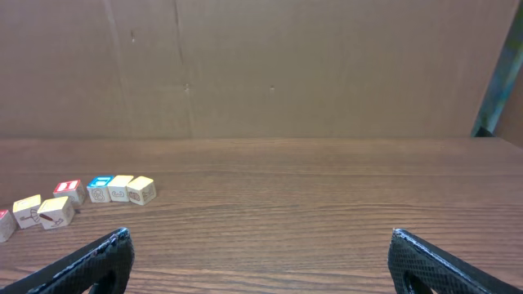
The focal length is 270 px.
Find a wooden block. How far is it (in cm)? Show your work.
Pixel: (26, 207)
Endpoints: (24, 198), (33, 224)
Size in the image = √((33 - 24)² + (224 - 198)²) = 28 px
Real size ≈ 3.9 cm
Distance from the camera = focal length · real size / size in the image = 270 · 3.9 / 28 = 37.6 cm
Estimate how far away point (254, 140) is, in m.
0.63
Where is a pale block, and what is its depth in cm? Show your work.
Pixel: (57, 211)
Endpoints: (53, 199), (59, 226)
Size in the image = √((59 - 53)² + (226 - 199)²) = 28 px
Real size ≈ 4.0 cm
Distance from the camera = focal length · real size / size in the image = 270 · 4.0 / 28 = 38.6 cm
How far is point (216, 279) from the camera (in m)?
0.29
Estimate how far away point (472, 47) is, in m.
0.53
